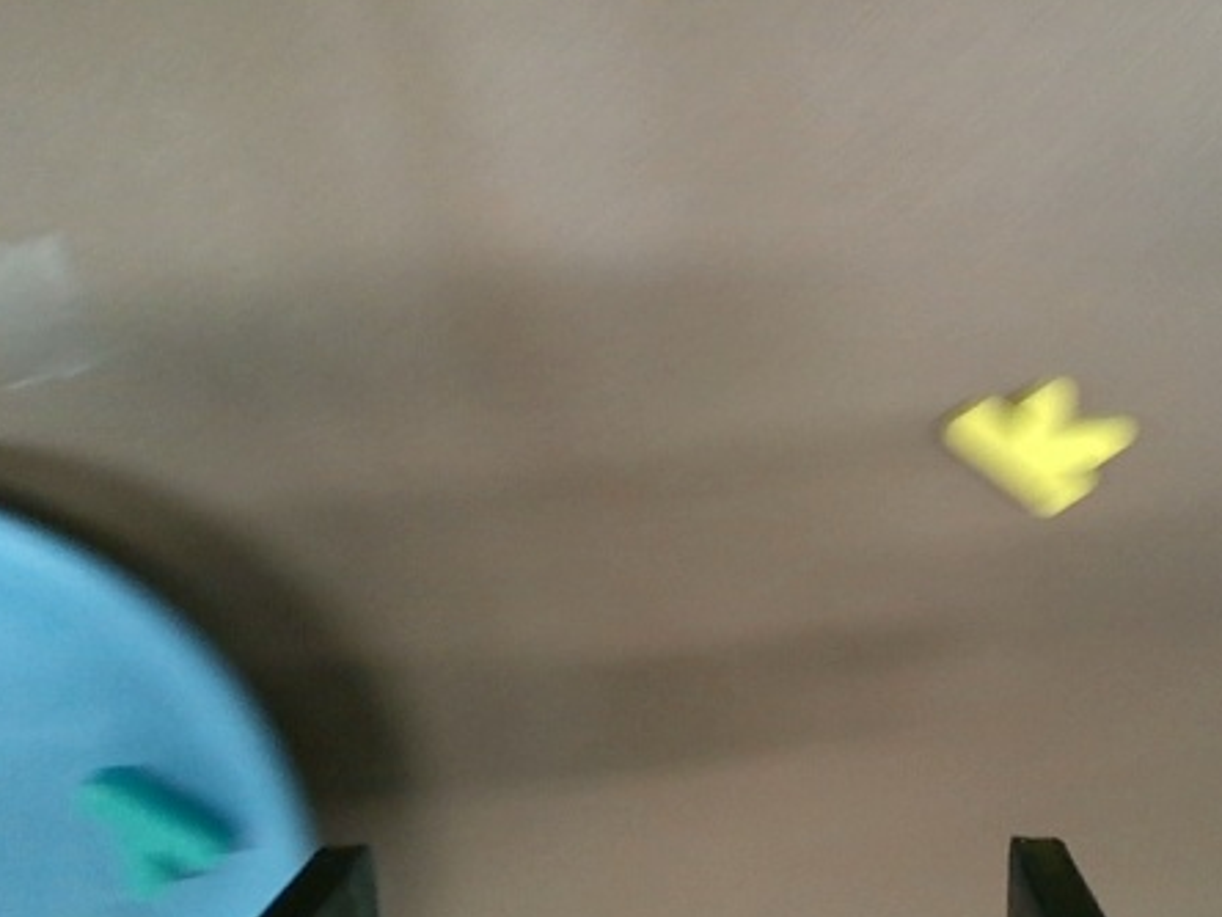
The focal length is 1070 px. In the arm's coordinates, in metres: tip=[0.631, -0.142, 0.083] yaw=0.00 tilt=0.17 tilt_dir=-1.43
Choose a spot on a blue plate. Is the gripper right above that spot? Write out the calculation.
Blue plate: pixel (31, 673)
Where the gripper would land: (712, 624)
Error right in the image ≈ -0.157 m
Error up in the image ≈ -0.005 m
Image right, in the arm's axes = (cos(yaw), sin(yaw)) = (cos(0.00), sin(0.00)) = (1.000, 0.000)
Image up, in the arm's axes = (-sin(yaw), cos(yaw)) = (0.000, 1.000)
Move = error right * image right + error up * image up = -0.157 * (1.000, 0.000) + (-0.005) * (0.000, 1.000) = (-0.157, -0.005) m
Target = tip + move = (0.631, -0.142) + (-0.157, -0.005) = (0.474, -0.147) m
Length of the move = sqrt((-0.157)^2 + (-0.005)^2) = 0.157 m
Lined up (within 0.02 m)? 0.157 >= 0.02, so no
